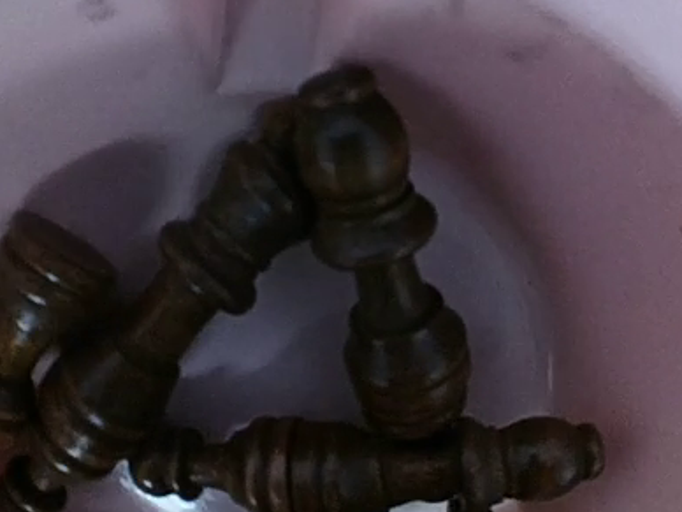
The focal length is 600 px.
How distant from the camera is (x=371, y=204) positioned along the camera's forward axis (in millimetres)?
67

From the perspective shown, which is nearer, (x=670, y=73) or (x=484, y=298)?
(x=670, y=73)

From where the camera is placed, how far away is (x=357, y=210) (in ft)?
0.220

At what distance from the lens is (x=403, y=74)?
6.7 centimetres

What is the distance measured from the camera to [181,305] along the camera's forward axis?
0.074m

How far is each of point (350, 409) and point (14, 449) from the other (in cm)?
5.8

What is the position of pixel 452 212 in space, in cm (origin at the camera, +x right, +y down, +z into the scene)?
(1.7, -0.7, 9.0)

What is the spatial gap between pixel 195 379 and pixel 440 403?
0.043 meters

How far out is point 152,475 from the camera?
0.270 ft

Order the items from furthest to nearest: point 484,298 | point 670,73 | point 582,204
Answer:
point 484,298 → point 582,204 → point 670,73

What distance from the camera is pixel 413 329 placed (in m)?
0.072

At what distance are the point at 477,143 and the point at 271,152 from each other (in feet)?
0.089

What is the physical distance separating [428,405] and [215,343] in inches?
1.52

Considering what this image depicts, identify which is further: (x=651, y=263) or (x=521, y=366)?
(x=521, y=366)

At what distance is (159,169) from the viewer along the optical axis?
8.2cm

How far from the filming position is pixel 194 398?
98 millimetres

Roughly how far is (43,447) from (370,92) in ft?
0.221

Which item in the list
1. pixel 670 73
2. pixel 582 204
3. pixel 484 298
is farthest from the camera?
pixel 484 298

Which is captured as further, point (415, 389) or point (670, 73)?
point (415, 389)

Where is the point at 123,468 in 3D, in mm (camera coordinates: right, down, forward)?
(-40, 39, 100)

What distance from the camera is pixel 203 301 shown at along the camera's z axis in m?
0.074

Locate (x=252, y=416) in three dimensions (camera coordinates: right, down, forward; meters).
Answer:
(-0.015, 0.027, 0.099)

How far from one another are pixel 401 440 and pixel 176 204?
0.152 ft
